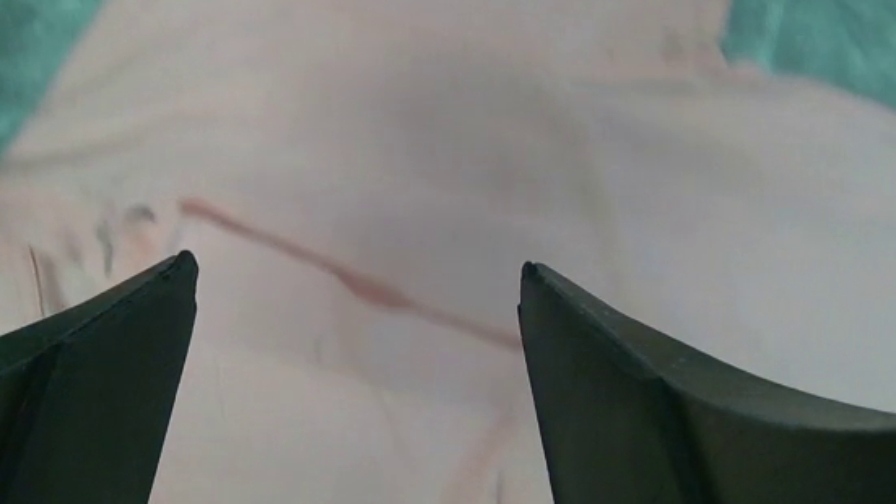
The pink cloth at (433, 49) lies to the gripper's right.
Along the gripper's pointing direction, the pink cloth at (433, 49) lies ahead of the fingertips by 13.4 centimeters.
